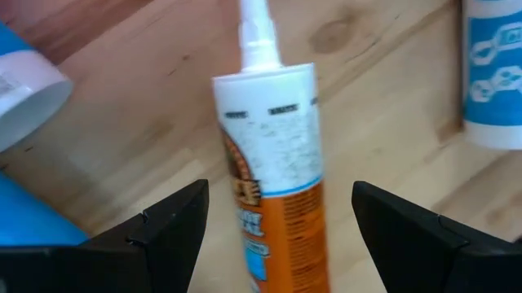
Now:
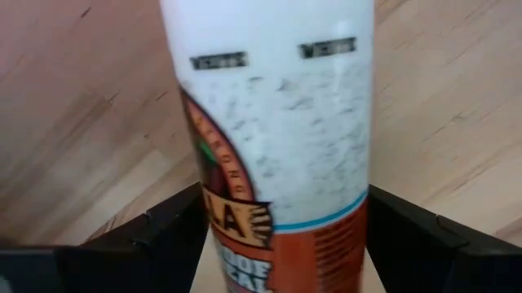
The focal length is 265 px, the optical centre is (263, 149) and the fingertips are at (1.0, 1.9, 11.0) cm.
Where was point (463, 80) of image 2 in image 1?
[378, 129]
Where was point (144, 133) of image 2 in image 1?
[190, 148]
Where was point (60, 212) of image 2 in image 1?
[118, 201]
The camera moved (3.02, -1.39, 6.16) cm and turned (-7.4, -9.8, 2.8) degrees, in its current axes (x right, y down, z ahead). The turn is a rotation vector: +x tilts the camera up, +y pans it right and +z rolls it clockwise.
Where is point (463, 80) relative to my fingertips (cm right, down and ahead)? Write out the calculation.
In image 1: (378, 129)
Lens distortion: small
Without the rotation = (378, 129) rotated by (7.4, 9.8, -2.8) degrees = (438, 83)
Disparity in x = 438 - 463 = -25 px
Pixels from centre = 438 - 263 = 175 px
Depth = (focal length * move right - pixels from centre * move ahead) / disparity = (265 * 3.02 - 175 * 6.16) / (-25) = (800.3 - 1078) / (-25) = -277.7 / (-25) = 11.1 cm
Right of the camera = (x - centre x) * depth / focal length = (463 - 263) * 11.1 / 265 = 8.4 cm
Down from the camera = (y - centre y) * depth / focal length = (80 - 149) * 11.1 / 265 = -2.9 cm
From the fingertips = (right, down, depth) - fingertips = (8.4, -2.9, 11.1) - (1.0, 1.9, 11.0) = (7.4, -4.8, 0.1) cm
Would closing now pinch that exact spot? no
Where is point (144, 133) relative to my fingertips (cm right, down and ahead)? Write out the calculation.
In image 1: (190, 148)
Lens distortion: small
Without the rotation = (190, 148) rotated by (7.4, 9.8, -2.8) degrees = (236, 116)
Disparity in x = 236 - 144 = 92 px
Pixels from centre = 236 - 263 = -27 px
Depth = (focal length * move right - pixels from centre * move ahead) / disparity = (265 * 3.02 - (-27) * 6.16) / 92 = (800.3 - (-166.32)) / 92 = 966.62 / 92 = 10.5 cm
Right of the camera = (x - centre x) * depth / focal length = (144 - 263) * 10.5 / 265 = -4.7 cm
Down from the camera = (y - centre y) * depth / focal length = (133 - 149) * 10.5 / 265 = -0.6 cm
From the fingertips = (right, down, depth) - fingertips = (-4.7, -0.6, 10.5) - (1.0, 1.9, 11.0) = (-5.7, -2.5, -0.5) cm
Would closing now pinch that exact spot? no
